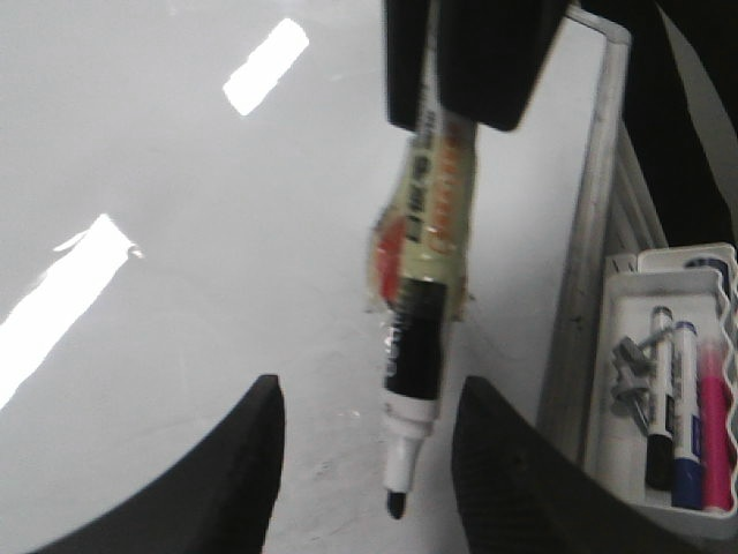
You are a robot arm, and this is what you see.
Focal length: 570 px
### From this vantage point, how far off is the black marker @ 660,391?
39.8 centimetres

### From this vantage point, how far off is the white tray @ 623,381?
40.9 centimetres

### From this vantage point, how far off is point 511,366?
25.5 centimetres

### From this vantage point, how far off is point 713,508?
32.9 centimetres

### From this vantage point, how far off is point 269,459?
9.7 centimetres

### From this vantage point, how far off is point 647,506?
34.2 centimetres

